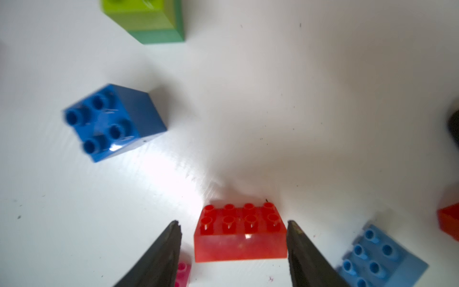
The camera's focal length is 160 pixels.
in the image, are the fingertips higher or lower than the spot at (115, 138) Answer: In the image, the fingertips appear lower than the spot at (115, 138).
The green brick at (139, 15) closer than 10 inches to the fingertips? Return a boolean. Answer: True
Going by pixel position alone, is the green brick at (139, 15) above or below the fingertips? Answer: In the image, the green brick at (139, 15) is above the fingertips.
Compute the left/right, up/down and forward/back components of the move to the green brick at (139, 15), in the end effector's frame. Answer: Using the gripper's own axes, the move from the fingertips to the green brick at (139, 15) is 2.1 inches to the left, 4.2 inches up and 1.8 inches forward.
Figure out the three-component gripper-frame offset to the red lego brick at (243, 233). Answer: In the tool frame, the red lego brick at (243, 233) is offset from the fingertips by 0.2 inches to the right, 0.6 inches down and 0.4 inches forward.
